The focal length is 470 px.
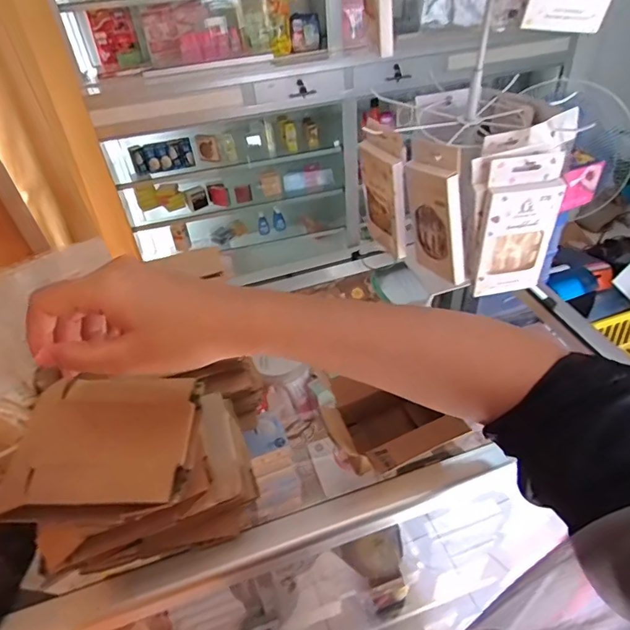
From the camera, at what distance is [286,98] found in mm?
1724

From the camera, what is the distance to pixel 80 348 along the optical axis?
27.9 centimetres

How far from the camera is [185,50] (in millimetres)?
1729

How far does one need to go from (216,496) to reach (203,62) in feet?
5.89

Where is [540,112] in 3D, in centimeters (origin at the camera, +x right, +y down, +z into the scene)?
(23.2, -20.8, 48.2)

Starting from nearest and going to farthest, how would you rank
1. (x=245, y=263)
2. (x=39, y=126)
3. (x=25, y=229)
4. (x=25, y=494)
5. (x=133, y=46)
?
(x=25, y=494) < (x=25, y=229) < (x=39, y=126) < (x=133, y=46) < (x=245, y=263)

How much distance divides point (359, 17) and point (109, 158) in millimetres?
1144

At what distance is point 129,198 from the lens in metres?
2.03

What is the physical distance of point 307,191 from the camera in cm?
216.6

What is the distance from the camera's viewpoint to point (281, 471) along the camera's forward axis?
597mm

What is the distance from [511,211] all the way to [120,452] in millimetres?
386

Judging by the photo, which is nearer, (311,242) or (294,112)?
(294,112)

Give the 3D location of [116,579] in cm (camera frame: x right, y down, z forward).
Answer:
(-16.7, 22.2, 39.3)

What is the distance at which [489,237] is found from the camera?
44.9 centimetres

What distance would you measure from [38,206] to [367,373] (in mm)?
1006

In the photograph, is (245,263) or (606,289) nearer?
(606,289)

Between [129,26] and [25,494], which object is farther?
[129,26]

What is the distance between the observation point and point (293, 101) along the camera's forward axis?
5.652ft

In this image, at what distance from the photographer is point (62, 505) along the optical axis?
1.004 ft

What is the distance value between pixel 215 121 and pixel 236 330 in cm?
168.1

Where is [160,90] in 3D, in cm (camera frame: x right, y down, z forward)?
(-55.9, -81.4, 169.5)

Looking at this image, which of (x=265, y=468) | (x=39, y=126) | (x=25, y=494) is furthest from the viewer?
(x=39, y=126)

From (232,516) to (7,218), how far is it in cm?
73.9
